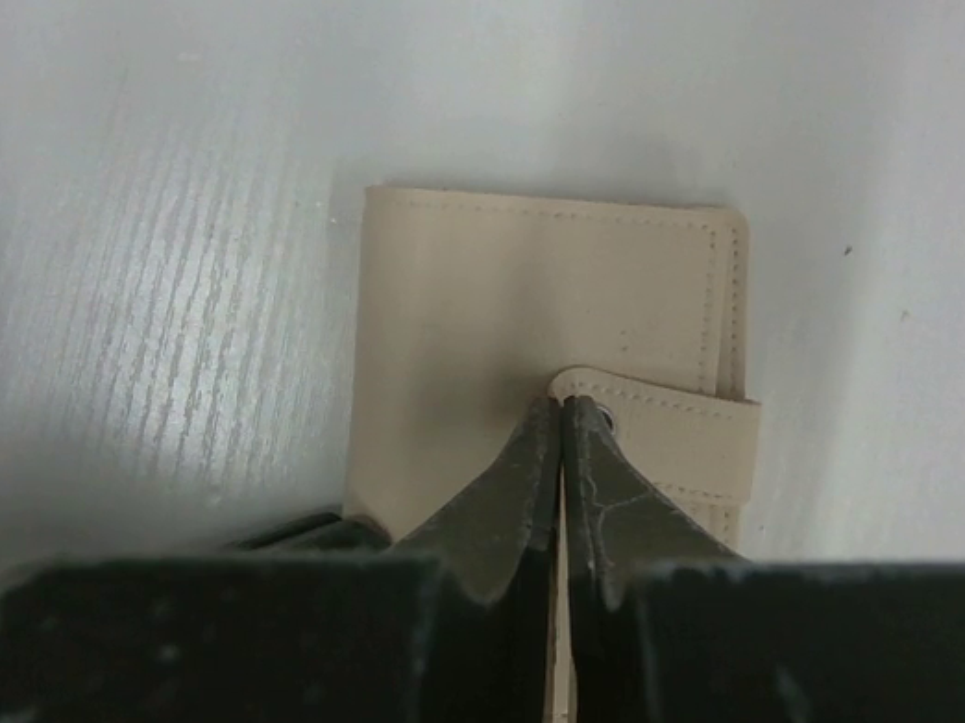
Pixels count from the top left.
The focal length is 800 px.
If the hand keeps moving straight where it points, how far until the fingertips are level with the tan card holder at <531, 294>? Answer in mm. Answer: Around 25mm
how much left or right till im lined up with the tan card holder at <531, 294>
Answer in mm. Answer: 6mm left
